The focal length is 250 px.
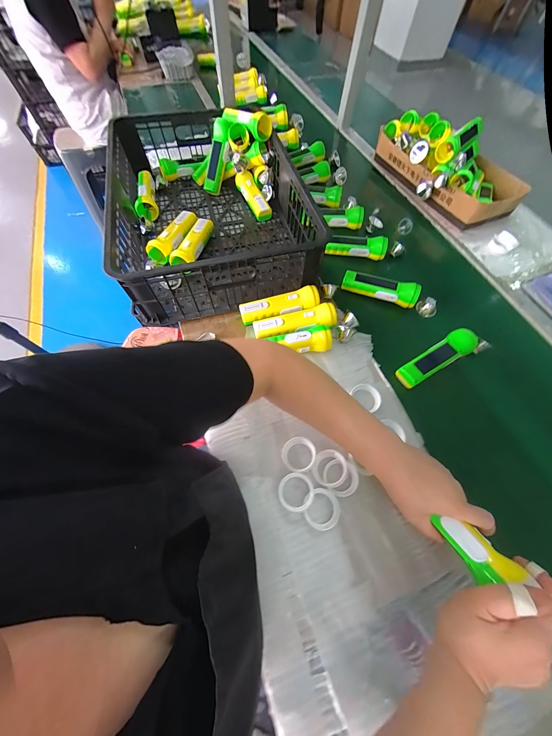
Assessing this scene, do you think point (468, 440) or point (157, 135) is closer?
point (157, 135)

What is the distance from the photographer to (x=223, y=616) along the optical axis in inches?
7.21

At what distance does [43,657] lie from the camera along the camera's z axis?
0.120 meters

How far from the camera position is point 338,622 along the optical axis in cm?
31.7

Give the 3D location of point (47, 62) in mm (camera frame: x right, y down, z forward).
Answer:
(-566, -759, 612)

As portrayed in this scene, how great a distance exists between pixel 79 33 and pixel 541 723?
1.384m

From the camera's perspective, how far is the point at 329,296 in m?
0.531

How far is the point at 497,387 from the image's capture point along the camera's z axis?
60.1 cm

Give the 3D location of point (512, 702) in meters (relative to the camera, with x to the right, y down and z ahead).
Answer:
(0.277, 0.392, 0.289)

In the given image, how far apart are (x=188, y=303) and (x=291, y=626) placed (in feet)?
1.803

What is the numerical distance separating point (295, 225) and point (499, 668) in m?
0.721

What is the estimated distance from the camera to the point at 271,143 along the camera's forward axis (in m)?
0.563

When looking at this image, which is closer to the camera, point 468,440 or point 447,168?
point 447,168

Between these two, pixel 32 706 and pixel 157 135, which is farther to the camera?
pixel 157 135

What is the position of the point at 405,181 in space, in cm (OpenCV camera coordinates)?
(34.7, -50.2, 66.3)

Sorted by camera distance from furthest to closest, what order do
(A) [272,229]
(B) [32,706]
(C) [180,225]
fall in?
1. (A) [272,229]
2. (C) [180,225]
3. (B) [32,706]

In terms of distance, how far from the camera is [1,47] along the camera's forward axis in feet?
2.083

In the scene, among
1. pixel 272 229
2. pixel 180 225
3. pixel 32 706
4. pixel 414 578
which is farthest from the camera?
pixel 272 229

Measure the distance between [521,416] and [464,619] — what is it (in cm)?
54.9

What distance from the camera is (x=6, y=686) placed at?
109 mm

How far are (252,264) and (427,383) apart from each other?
0.613m

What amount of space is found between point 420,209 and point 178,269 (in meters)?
0.642

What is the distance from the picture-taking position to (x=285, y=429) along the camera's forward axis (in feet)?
1.393
